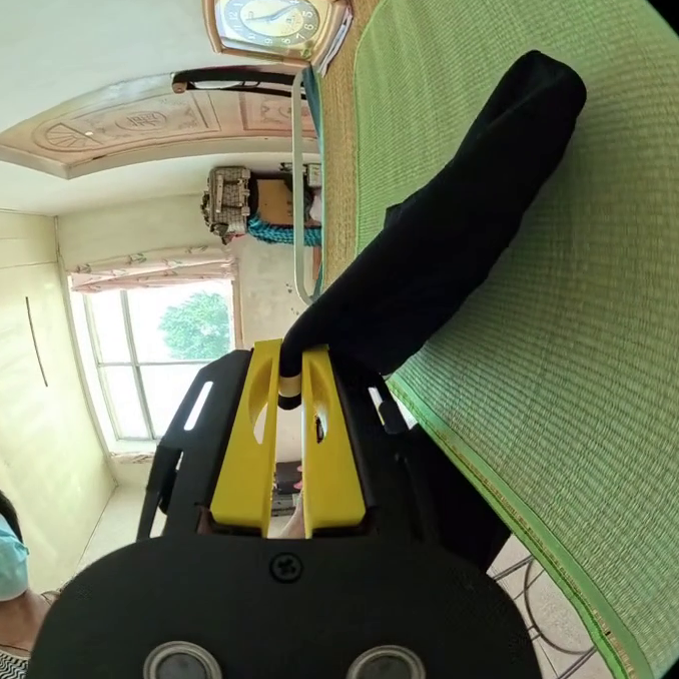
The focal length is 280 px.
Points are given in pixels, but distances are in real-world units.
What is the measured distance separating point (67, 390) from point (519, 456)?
387.9 cm

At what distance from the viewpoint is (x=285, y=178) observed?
6.346 ft

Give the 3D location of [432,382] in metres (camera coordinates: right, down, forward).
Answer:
(0.112, 0.050, 0.332)

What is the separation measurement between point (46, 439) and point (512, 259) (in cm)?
364.8

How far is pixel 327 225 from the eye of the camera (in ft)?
2.531

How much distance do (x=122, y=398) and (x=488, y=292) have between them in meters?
4.006

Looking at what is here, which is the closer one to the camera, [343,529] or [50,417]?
[343,529]

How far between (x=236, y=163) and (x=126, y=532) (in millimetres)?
4169

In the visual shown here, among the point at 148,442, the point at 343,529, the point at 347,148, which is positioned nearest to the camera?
the point at 343,529

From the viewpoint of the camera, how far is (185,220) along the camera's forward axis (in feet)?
7.664

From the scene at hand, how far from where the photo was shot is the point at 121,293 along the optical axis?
8.141 ft

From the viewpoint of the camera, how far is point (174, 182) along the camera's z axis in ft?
6.155

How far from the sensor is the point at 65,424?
6.958 ft

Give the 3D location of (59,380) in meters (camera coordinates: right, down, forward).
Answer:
(-3.093, 0.431, 2.118)

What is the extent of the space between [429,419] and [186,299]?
2924 mm

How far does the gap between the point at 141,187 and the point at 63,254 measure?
143.0cm

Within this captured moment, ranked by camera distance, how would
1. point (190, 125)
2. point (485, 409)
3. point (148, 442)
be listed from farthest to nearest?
point (148, 442) > point (190, 125) > point (485, 409)

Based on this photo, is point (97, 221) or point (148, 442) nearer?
point (97, 221)

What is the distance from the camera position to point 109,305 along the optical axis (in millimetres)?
2495

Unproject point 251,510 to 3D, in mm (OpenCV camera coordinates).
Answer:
(-19, 40, 56)

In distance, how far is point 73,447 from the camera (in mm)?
2192

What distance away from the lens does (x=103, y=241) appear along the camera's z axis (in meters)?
2.176

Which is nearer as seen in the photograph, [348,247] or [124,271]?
[348,247]
